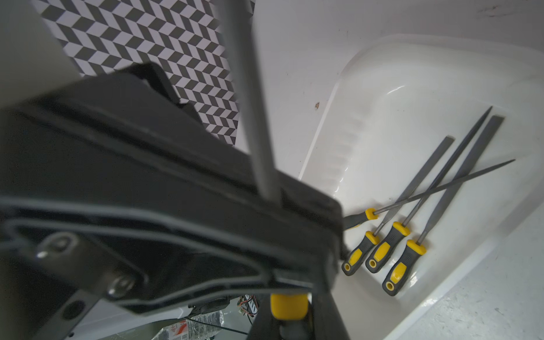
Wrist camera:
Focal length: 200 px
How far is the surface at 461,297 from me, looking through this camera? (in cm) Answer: Around 16 centimeters.
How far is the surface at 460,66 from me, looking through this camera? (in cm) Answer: Around 17 centimeters.
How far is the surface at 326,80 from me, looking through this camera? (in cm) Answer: Around 29 centimeters.
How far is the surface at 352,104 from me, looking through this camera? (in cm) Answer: Around 23 centimeters.
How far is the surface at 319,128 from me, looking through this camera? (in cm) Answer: Around 22 centimeters.
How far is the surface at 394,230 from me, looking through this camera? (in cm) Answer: Around 20 centimeters.
